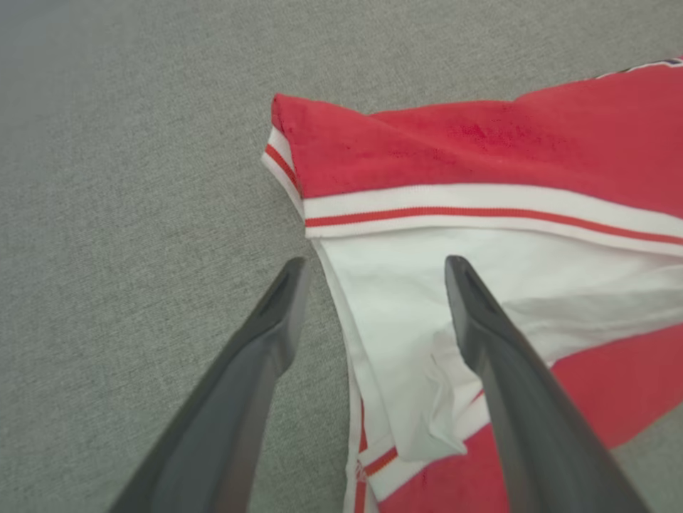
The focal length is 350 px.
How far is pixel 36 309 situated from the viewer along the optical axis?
6.84 inches

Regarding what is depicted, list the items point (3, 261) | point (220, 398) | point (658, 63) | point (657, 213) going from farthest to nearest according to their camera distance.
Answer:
point (3, 261)
point (658, 63)
point (657, 213)
point (220, 398)

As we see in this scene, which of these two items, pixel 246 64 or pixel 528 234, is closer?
pixel 528 234

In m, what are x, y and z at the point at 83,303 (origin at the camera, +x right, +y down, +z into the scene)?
(-0.123, 0.022, 0.171)

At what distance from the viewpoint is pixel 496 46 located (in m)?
0.186

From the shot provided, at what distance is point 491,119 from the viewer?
152 mm

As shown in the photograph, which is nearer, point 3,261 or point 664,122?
point 664,122

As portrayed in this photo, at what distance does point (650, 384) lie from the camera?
0.416 feet

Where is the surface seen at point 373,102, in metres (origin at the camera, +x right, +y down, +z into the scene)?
(0.017, -0.083, 0.183)

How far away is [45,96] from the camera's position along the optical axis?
225mm

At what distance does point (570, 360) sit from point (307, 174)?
0.131 m

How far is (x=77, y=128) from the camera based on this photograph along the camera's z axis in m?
0.209

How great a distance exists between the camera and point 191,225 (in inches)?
6.91

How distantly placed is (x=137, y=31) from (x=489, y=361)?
0.294 m

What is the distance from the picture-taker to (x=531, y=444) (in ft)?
0.190

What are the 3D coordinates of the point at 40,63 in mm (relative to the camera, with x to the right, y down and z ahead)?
(-210, -134, 240)

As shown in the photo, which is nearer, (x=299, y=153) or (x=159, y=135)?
(x=299, y=153)

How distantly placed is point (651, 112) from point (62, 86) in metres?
0.343

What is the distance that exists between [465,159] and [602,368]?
0.101 meters

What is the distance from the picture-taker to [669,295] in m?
0.128

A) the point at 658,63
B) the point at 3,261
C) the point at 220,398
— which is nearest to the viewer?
the point at 220,398

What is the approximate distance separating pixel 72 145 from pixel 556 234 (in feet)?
0.858
